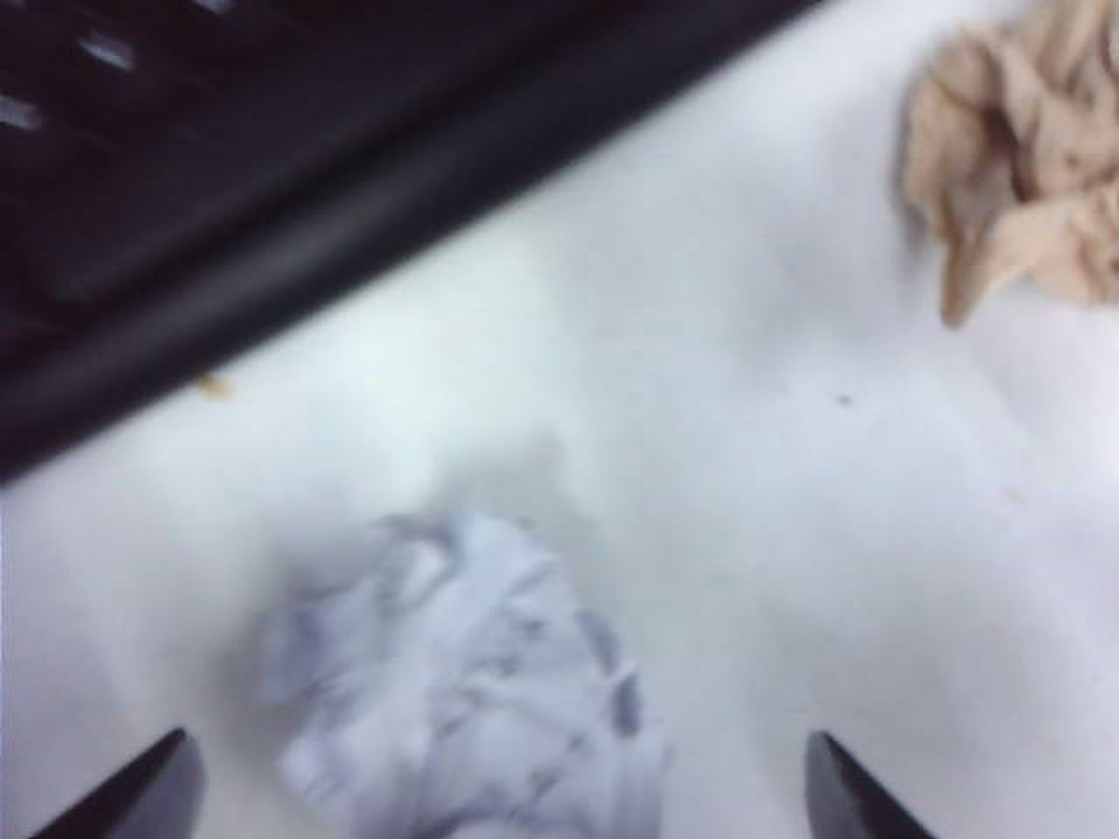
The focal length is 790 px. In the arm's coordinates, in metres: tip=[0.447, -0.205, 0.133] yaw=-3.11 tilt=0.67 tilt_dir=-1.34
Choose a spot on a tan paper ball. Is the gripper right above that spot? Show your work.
Tan paper ball: pixel (1023, 149)
Spot straight below the gripper: (506, 729)
Error right in the image: about 0.074 m
Error up in the image: about 0.086 m
Image right, in the arm's axes = (cos(yaw), sin(yaw)) = (cos(-3.11), sin(-3.11)) = (-1.000, -0.032)
Image up, in the arm's axes = (-sin(yaw), cos(yaw)) = (0.032, -1.000)
Move = error right * image right + error up * image up = 0.074 * (-1.000, -0.032) + 0.086 * (0.032, -1.000) = (-0.071, -0.088) m
Target = tip + move = (0.447, -0.205) + (-0.071, -0.088) = (0.376, -0.293) m
Length of the move = sqrt((-0.071)^2 + (-0.088)^2) = 0.113 m
Lined up (within 0.02 m)? 0.113 >= 0.02, so no
